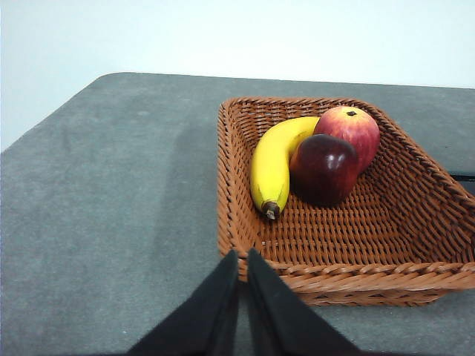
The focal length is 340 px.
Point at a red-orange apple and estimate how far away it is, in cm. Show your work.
Location: (350, 124)
Endpoints: (327, 111), (375, 153)
Size in pixels = sqrt((375 - 327)^2 + (153 - 111)^2) = 64 px
Real size: about 6.6 cm
Depth = focal length * real size / size in pixels = 340 * 6.6 / 64 = 35.1 cm
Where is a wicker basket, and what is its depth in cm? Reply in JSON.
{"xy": [395, 245], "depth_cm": 28.7}
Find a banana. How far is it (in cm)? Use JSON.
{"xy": [277, 144], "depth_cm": 34.4}
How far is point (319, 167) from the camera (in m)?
0.30
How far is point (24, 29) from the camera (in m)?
0.64
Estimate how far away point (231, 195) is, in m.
0.25
